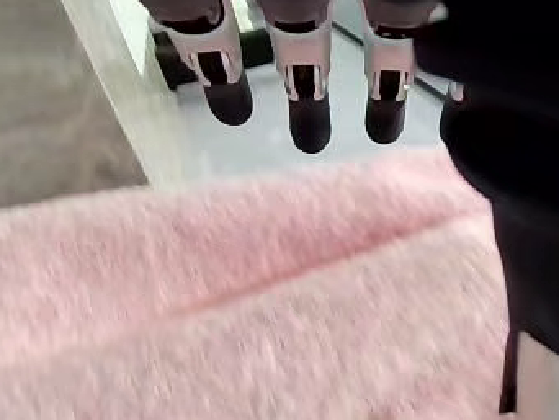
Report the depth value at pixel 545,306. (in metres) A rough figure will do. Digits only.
0.06
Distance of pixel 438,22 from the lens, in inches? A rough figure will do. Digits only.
2
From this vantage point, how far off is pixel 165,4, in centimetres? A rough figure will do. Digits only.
10
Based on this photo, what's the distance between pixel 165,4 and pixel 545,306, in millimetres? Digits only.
90
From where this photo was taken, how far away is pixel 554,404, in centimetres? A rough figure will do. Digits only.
6
